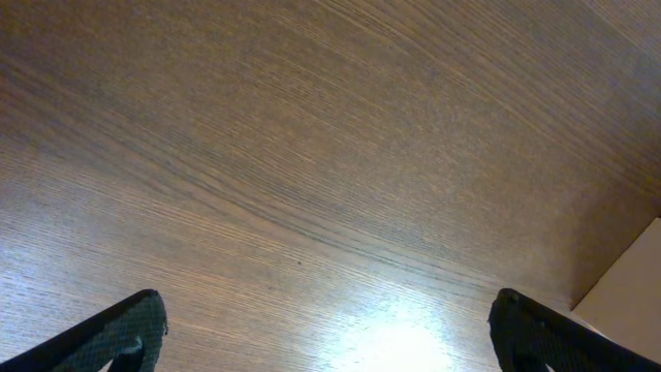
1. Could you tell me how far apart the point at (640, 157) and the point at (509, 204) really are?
approximately 14.9 cm
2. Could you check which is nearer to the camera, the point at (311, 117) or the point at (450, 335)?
the point at (311, 117)
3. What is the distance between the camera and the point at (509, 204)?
approximately 31.0 cm
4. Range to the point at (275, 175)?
approximately 25.7 cm
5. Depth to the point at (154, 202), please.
approximately 24.4 cm
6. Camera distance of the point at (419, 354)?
approximately 33.5 cm
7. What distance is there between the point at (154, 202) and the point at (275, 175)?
approximately 9.0 cm
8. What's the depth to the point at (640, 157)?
approximately 32.9 cm
